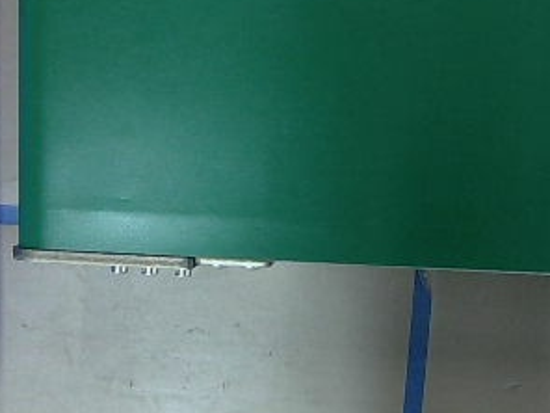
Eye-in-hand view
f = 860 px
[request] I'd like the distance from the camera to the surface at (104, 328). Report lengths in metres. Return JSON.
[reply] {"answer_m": 0.461}
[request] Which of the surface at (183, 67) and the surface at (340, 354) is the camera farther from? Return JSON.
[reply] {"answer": "surface at (340, 354)"}
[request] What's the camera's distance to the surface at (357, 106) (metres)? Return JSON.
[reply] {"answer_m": 0.376}
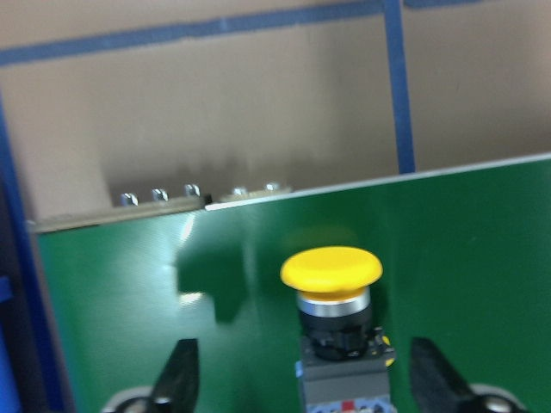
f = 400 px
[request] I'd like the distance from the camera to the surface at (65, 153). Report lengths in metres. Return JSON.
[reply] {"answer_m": 0.240}
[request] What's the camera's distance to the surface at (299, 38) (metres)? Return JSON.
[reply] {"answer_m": 0.235}
